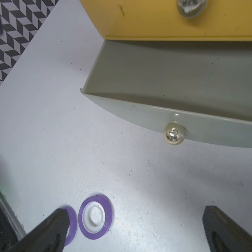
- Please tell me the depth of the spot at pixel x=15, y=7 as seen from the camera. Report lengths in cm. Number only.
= 42.5
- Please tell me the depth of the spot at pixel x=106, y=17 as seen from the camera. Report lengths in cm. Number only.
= 14.3
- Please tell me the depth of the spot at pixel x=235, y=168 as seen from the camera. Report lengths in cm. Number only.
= 17.1
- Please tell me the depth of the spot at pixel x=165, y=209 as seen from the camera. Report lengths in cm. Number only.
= 17.9
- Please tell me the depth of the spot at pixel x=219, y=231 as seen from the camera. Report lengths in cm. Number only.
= 7.4
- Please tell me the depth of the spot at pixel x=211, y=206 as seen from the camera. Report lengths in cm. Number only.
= 8.7
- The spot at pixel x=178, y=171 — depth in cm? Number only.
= 18.8
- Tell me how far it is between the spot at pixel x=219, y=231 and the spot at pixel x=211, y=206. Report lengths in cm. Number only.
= 1.5
